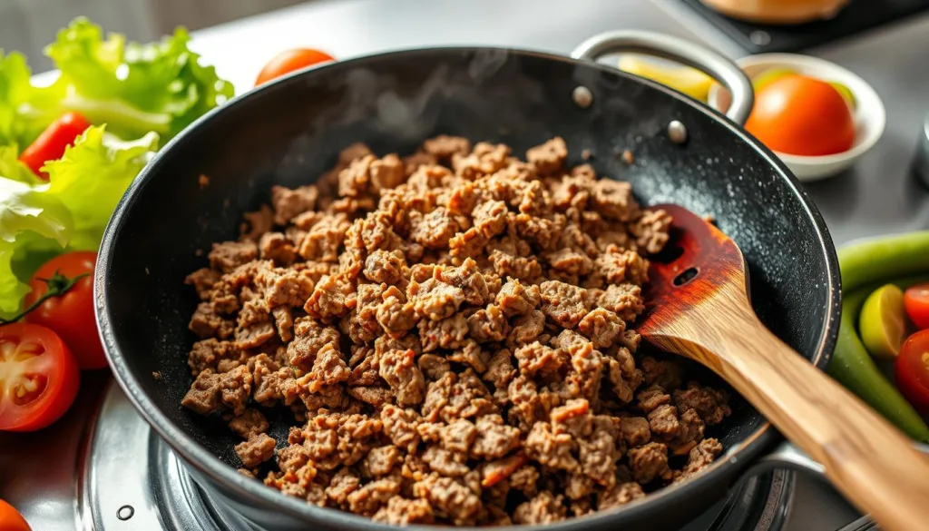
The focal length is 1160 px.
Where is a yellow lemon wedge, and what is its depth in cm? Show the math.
Position in the image: (669, 75)
Edge pixels: (620, 60), (708, 88)
Size in the image = sqrt((708 - 620)^2 + (88 - 60)^2) = 92 px
True size: about 5.2 cm
Distance = focal length * true size / size in the image = 1160 * 5.2 / 92 = 65.6 cm
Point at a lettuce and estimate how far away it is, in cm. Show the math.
Position in the image: (95, 181)
Edge pixels: (70, 245), (149, 133)
Size in the image = sqrt((149 - 70)^2 + (245 - 133)^2) = 137 px
True size: about 6.2 cm
Distance = focal length * true size / size in the image = 1160 * 6.2 / 137 = 52.5 cm
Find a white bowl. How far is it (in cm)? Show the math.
Position in the image: (823, 72)
Edge pixels: (736, 61), (874, 144)
Size in the image = sqrt((874 - 736)^2 + (144 - 61)^2) = 161 px
True size: about 8.7 cm
Distance = focal length * true size / size in the image = 1160 * 8.7 / 161 = 62.7 cm
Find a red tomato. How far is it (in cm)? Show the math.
Position in the image: (70, 307)
Edge pixels: (54, 257), (87, 368)
Size in the image = sqrt((87 - 54)^2 + (368 - 257)^2) = 116 px
True size: about 5.1 cm
Distance = focal length * true size / size in the image = 1160 * 5.1 / 116 = 51.0 cm
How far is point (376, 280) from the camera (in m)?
0.470
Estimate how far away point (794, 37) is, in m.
0.697
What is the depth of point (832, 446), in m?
0.380
